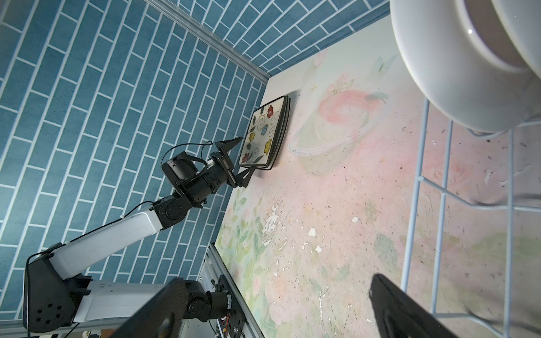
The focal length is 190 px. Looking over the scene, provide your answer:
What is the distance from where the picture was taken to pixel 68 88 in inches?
21.92

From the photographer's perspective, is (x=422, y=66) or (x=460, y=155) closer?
(x=422, y=66)

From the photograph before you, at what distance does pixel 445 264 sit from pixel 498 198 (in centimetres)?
9.0

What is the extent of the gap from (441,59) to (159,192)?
0.808 metres

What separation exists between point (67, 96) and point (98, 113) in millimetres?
74

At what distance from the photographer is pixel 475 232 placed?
217 mm

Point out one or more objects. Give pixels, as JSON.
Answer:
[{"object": "white wire dish rack", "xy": [418, 171]}]

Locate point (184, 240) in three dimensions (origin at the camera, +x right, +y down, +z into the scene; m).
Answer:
(-0.363, 0.249, 0.774)

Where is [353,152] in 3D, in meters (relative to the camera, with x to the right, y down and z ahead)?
(0.160, -0.042, 0.378)

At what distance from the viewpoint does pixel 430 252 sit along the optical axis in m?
0.245

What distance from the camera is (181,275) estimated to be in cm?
78.9

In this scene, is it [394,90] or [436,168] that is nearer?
[436,168]

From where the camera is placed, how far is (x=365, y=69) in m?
0.415

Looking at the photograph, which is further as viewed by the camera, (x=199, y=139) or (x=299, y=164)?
(x=199, y=139)

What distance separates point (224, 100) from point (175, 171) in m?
0.451

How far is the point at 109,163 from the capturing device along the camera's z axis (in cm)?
62.6

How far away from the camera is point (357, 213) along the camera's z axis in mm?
336

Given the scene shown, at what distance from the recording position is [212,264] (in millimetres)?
748
